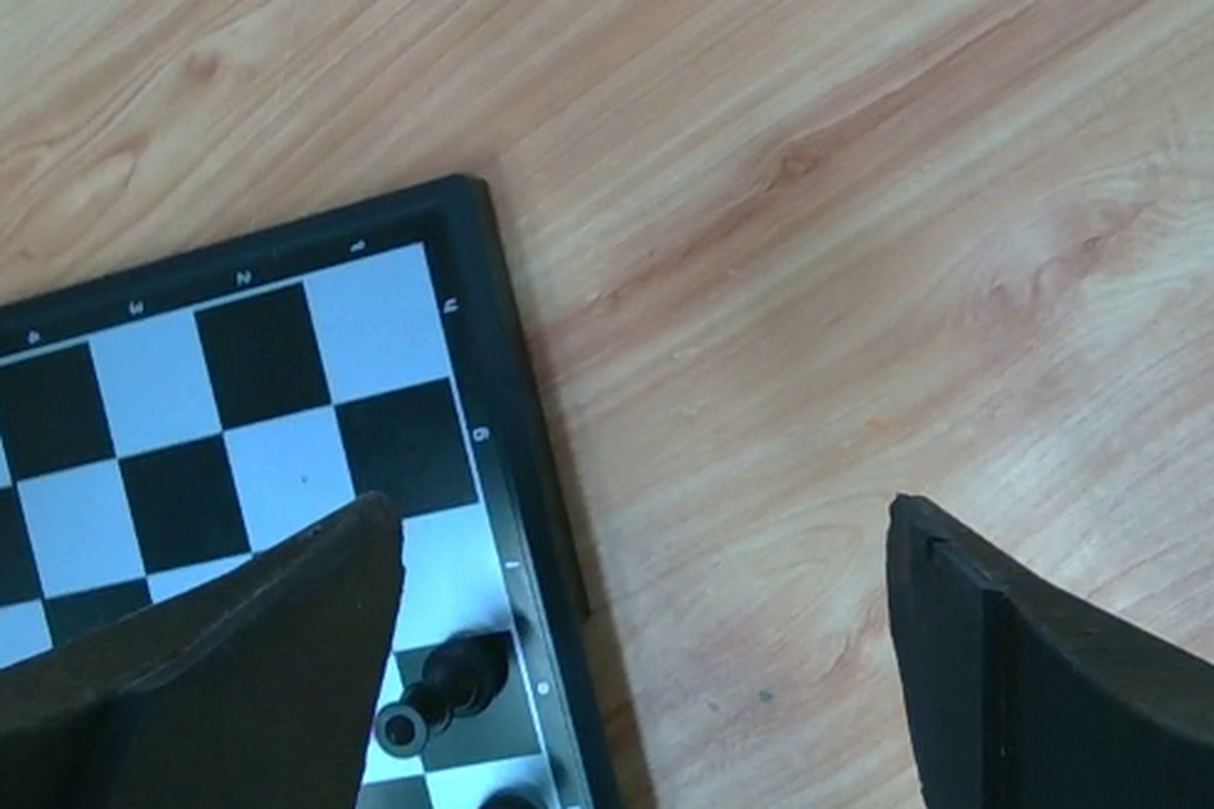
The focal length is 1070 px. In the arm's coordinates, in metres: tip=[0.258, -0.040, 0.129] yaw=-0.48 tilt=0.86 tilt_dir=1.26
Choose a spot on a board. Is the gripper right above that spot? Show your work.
Board: pixel (35, 462)
Where the gripper would land: (747, 449)
Gap right in the picture ~ -0.186 m
Gap up in the picture ~ -0.006 m
Picture right, in the arm's axes = (cos(yaw), sin(yaw)) = (cos(-0.48), sin(-0.48)) = (0.887, -0.462)
Picture up, in the arm's axes = (-sin(yaw), cos(yaw)) = (0.462, 0.887)
Move = gap right * picture right + gap up * picture up = -0.186 * (0.887, -0.462) + (-0.006) * (0.462, 0.887) = (-0.168, 0.081) m
Goal = tip + move = (0.258, -0.040) + (-0.168, 0.081) = (0.090, 0.041) m
Distance to move = sqrt((-0.168)**2 + 0.081**2) = 0.187 m
Lined up (within 0.02 m)? 0.187 >= 0.02, so no
